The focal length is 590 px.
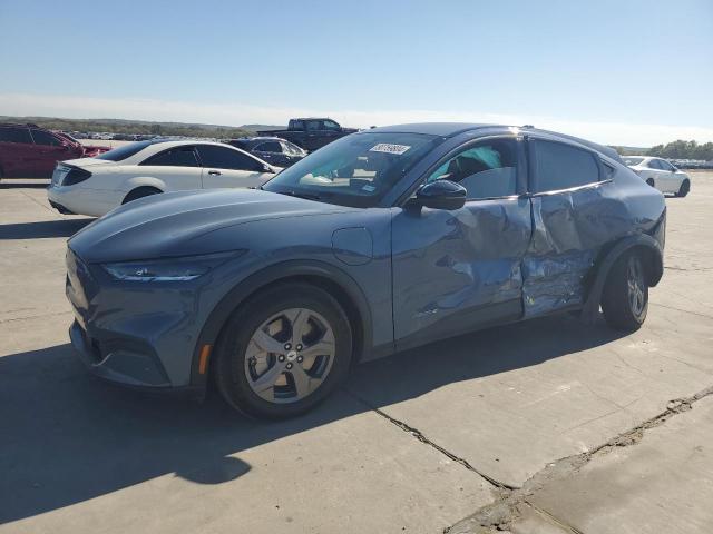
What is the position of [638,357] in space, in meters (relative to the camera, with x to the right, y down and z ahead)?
(2.13, 0.68, 4.46)

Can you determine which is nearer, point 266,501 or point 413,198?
point 266,501

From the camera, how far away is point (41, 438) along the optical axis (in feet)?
9.72

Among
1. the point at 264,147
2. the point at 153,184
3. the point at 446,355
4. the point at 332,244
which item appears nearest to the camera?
the point at 332,244

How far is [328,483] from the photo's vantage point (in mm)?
2697

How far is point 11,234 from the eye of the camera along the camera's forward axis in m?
8.51

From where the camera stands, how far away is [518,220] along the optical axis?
4098 mm

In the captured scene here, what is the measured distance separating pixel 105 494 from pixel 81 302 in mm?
1045

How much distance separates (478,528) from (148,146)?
8.11 m

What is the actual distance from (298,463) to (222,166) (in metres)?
7.36

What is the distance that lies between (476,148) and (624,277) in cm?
178

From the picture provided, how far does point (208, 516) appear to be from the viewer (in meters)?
2.43

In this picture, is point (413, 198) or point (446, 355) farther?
point (446, 355)

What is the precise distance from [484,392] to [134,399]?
6.94ft

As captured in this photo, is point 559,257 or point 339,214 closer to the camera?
point 339,214

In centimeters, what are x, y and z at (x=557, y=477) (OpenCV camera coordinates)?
(96, 101, 283)

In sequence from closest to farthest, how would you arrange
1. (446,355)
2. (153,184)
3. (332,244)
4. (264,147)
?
(332,244) < (446,355) < (153,184) < (264,147)

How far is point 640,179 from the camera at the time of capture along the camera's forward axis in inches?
205

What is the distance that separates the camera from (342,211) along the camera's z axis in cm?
342

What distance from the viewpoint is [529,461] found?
2.96m

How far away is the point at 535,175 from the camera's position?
430cm

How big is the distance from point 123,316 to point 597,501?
2.38 m

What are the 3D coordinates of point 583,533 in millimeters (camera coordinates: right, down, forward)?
(936, 1102, 2443)
